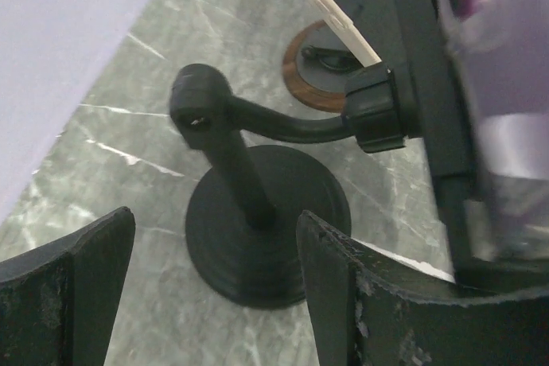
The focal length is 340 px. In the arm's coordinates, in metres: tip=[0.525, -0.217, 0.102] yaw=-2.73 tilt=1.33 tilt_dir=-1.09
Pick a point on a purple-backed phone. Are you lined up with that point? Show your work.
Purple-backed phone: pixel (503, 19)
Going straight down, the gripper lands at: (254, 255)
Offset right in the picture ~ 0.085 m
Offset up in the picture ~ 0.012 m
Picture right, in the arm's axes = (cos(yaw), sin(yaw)) = (cos(-2.73), sin(-2.73)) = (-0.916, -0.400)
Picture up, in the arm's axes = (-sin(yaw), cos(yaw)) = (0.400, -0.916)
Move = offset right * picture right + offset up * picture up = 0.085 * (-0.916, -0.400) + 0.012 * (0.400, -0.916) = (-0.073, -0.045) m
New position = tip + move = (0.525, -0.217) + (-0.073, -0.045) = (0.452, -0.262) m
Distance to move = sqrt((-0.073)**2 + (-0.045)**2) = 0.086 m
Lined up (within 0.02 m)? 0.086 >= 0.02, so no
